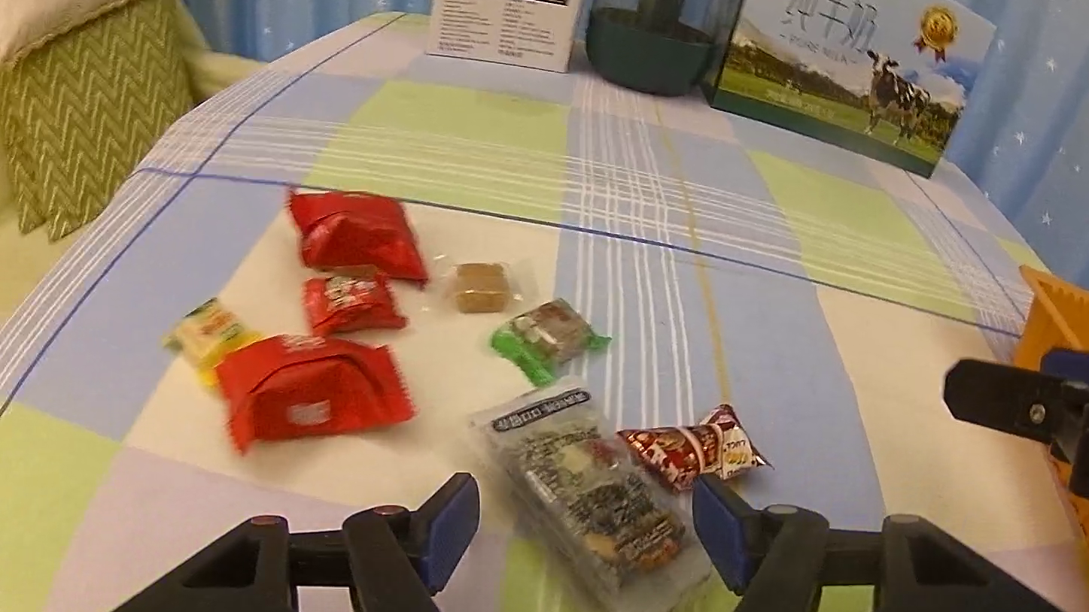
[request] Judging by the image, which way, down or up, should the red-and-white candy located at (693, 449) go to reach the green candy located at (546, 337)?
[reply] up
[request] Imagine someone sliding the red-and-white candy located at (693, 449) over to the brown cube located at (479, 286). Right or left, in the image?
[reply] left
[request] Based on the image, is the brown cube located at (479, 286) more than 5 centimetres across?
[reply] no
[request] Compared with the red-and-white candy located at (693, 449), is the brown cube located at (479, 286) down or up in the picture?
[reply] up
